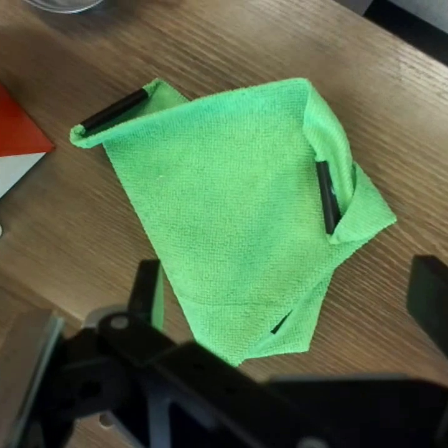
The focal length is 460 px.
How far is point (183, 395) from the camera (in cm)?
8.4
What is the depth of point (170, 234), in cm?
33.6
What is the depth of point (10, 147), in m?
0.287
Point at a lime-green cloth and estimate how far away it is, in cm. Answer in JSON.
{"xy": [234, 199], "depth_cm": 32.1}
